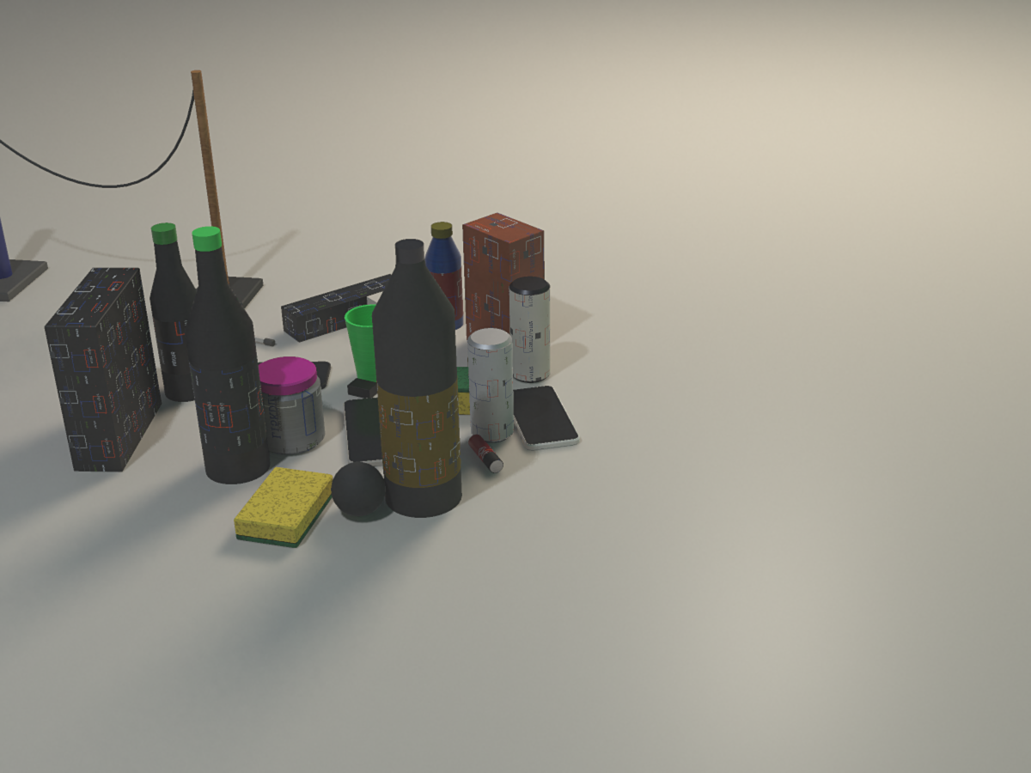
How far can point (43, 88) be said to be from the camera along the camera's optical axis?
301.5 centimetres

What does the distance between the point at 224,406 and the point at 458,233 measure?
31.77 inches

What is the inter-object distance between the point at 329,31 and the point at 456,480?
2.25 m

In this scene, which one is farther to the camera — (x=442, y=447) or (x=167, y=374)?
(x=167, y=374)

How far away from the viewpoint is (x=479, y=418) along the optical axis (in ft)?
5.26

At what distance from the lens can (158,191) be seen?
95.12 inches

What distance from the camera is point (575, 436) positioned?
1.61 m

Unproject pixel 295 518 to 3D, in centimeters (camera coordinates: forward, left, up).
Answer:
(143.5, 23.8, -14.3)

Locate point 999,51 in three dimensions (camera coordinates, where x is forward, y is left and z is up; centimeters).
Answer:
(318.0, -116.1, 80.5)

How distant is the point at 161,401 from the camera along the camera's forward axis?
5.620 ft

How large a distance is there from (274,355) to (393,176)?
0.73 metres

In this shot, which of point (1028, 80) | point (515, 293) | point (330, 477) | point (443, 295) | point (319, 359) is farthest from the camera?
point (1028, 80)

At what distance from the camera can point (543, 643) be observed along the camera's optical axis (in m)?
1.29

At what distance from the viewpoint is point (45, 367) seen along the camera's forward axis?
5.949 ft

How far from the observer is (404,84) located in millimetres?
3003

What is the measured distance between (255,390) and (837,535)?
2.195 ft

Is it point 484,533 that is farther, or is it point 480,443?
point 480,443
